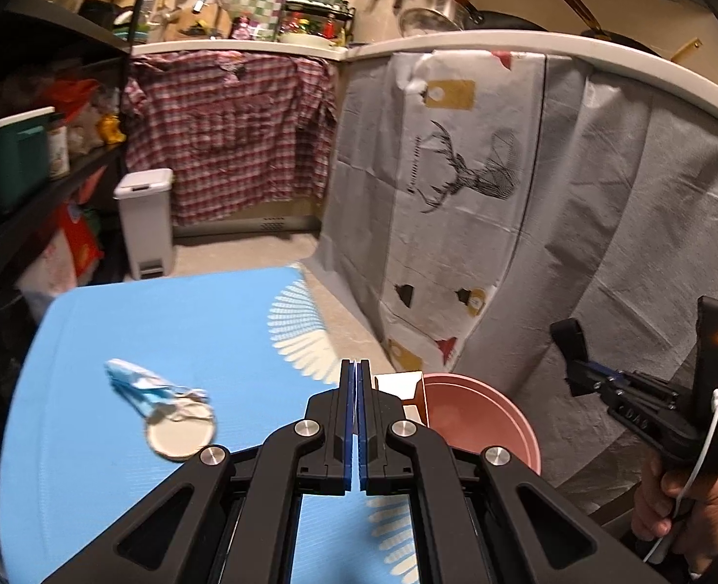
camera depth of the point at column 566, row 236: 33.6 cm
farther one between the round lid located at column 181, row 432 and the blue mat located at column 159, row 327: The blue mat
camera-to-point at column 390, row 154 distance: 66.5 cm
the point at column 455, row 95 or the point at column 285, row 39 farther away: The point at column 285, row 39
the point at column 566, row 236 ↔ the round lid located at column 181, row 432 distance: 51.8 cm
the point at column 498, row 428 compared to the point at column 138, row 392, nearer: The point at column 138, row 392
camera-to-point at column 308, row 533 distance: 19.6 cm
